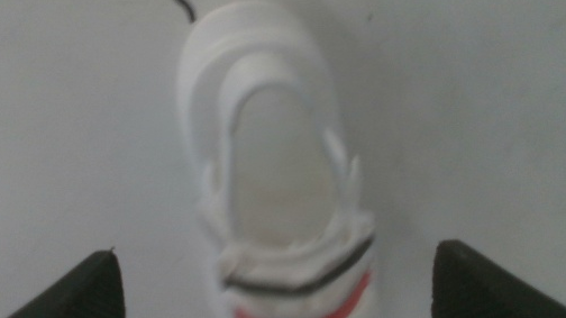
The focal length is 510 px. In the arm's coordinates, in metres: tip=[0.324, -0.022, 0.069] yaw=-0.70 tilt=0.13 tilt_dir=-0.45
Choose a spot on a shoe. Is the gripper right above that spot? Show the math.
Shoe: pixel (279, 175)
Spot straight below the gripper: (262, 211)
Gap right in the picture ≈ 0.005 m
Gap up in the picture ≈ 0.011 m
Picture right, in the arm's axes = (cos(yaw), sin(yaw)) = (cos(-0.70), sin(-0.70)) = (0.765, -0.644)
Picture up, in the arm's axes = (-sin(yaw), cos(yaw)) = (0.644, 0.765)
Move = gap right · picture right + gap up · picture up = 0.005 · (0.765, -0.644) + 0.011 · (0.644, 0.765) = (0.011, 0.005) m
Target = tip + move = (0.324, -0.022) + (0.011, 0.005) = (0.335, -0.017) m
Distance to move = √(0.011² + 0.005²) = 0.012 m
Lined up (within 0.02 m)? 0.012 < 0.02, so yes
